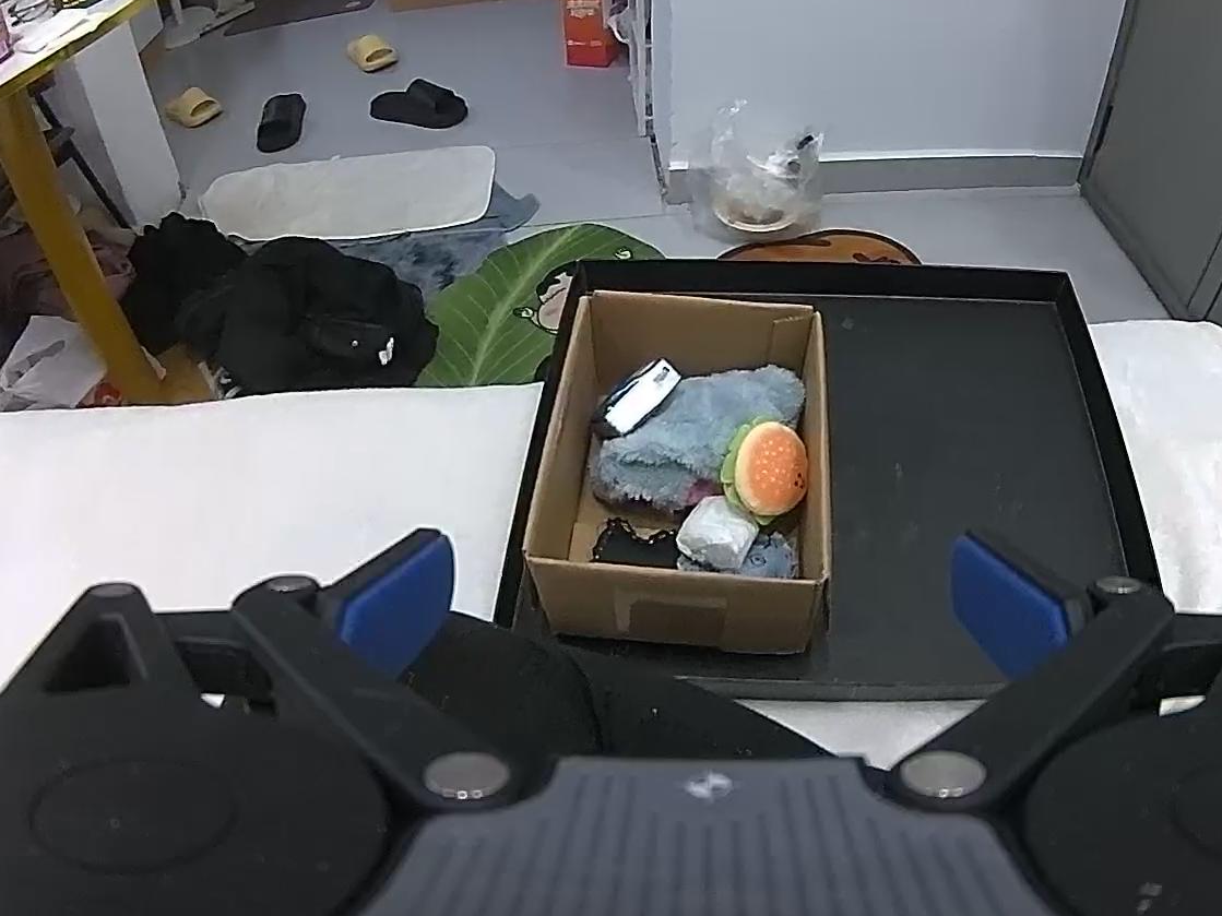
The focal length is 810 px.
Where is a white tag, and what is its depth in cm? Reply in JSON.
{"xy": [638, 400], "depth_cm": 48.9}
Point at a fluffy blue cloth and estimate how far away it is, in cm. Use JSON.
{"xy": [707, 425], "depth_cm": 48.3}
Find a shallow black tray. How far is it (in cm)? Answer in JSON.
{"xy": [947, 447], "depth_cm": 56.1}
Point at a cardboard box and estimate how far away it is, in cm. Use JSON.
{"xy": [685, 616], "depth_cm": 41.3}
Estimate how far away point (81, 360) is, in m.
0.983
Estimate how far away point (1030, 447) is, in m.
0.559
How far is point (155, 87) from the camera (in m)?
2.053
